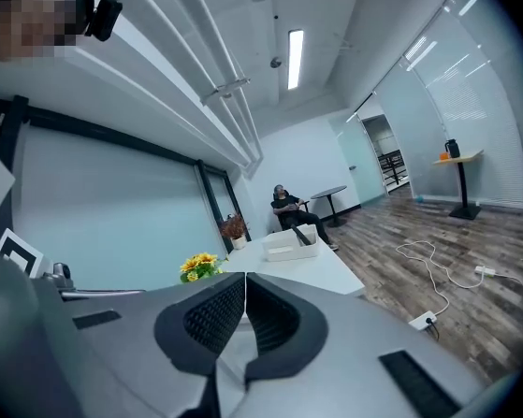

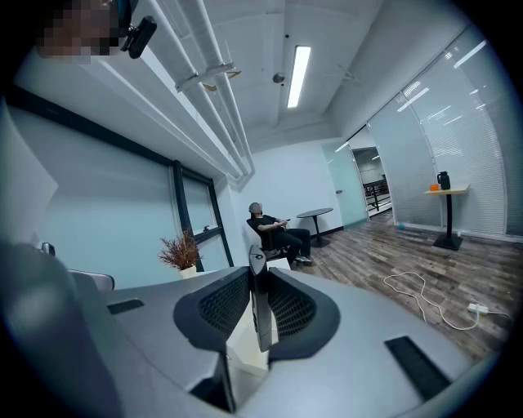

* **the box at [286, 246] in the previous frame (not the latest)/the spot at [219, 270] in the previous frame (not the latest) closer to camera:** spot at [219, 270] in the previous frame (not the latest)
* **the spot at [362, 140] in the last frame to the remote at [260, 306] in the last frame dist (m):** 3.9
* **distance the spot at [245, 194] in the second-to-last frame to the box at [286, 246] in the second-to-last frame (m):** 2.0
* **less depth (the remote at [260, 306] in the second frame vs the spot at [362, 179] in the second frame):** remote at [260, 306] in the second frame
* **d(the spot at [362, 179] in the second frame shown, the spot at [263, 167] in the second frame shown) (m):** 2.7
